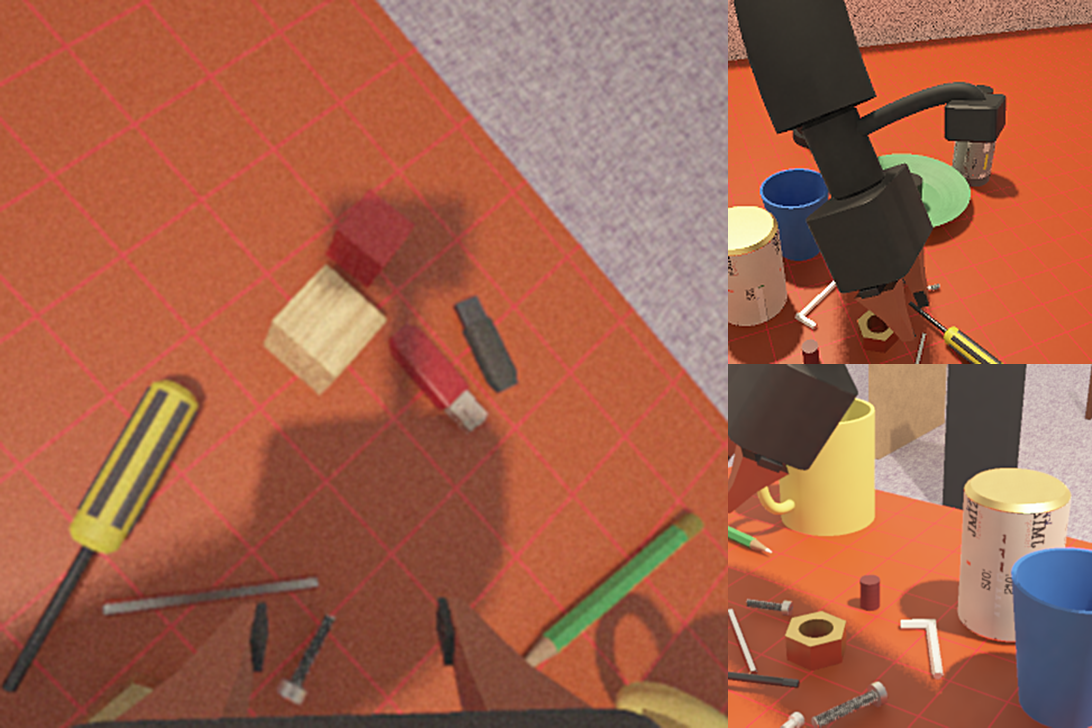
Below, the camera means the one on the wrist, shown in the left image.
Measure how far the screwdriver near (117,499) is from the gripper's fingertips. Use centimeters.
11.5
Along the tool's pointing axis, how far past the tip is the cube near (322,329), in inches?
4.5
